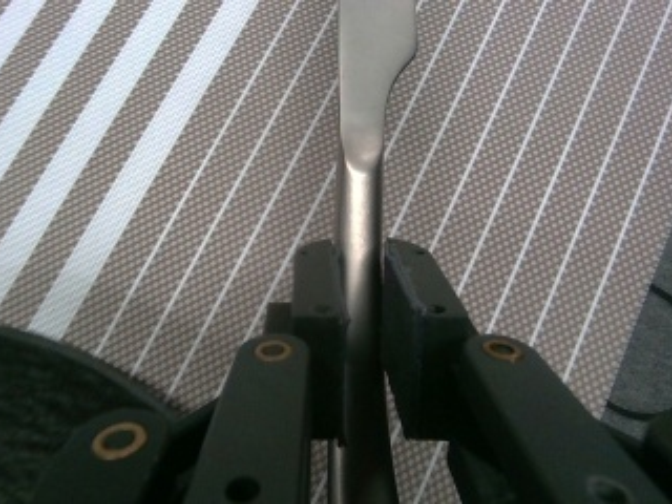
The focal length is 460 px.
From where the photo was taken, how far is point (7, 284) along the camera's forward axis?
0.14m

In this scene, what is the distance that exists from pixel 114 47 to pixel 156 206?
2.35 inches

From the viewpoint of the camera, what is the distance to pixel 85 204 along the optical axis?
0.466ft

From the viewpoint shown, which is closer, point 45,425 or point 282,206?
point 45,425

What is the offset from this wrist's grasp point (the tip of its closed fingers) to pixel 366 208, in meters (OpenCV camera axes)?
(0.003, -0.017, -0.004)

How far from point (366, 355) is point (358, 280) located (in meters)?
0.02

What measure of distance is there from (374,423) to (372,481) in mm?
10

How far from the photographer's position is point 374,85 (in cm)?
11.9

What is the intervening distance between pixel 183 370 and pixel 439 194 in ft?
0.32

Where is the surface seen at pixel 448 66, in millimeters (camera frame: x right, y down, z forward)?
(38, -63, 155)

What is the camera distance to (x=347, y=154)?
113 mm

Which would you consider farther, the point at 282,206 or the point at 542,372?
the point at 282,206

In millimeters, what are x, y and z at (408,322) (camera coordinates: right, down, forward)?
(12, 12, 80)

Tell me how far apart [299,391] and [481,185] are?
0.11m

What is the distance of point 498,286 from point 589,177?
0.156 feet

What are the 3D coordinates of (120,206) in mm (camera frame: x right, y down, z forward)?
(-69, -14, 142)

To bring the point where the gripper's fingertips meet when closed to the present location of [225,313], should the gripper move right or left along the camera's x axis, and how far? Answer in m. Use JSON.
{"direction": "left", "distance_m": 0.037}

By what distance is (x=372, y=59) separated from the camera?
0.398 feet

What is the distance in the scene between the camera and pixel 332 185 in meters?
0.15

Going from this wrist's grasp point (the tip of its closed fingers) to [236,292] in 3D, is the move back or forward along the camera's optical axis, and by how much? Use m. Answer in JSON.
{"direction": "forward", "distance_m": 0.026}

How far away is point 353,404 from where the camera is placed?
0.298 feet

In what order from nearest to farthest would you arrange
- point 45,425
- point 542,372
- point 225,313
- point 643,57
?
point 542,372 → point 45,425 → point 225,313 → point 643,57

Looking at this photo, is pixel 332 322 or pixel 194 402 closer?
pixel 332 322

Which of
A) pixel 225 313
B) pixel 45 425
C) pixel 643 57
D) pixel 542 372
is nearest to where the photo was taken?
pixel 542 372

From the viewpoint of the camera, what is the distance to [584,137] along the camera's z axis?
6.01 inches

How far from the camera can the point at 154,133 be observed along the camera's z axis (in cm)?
14.7

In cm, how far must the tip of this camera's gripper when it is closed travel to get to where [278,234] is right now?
3.9
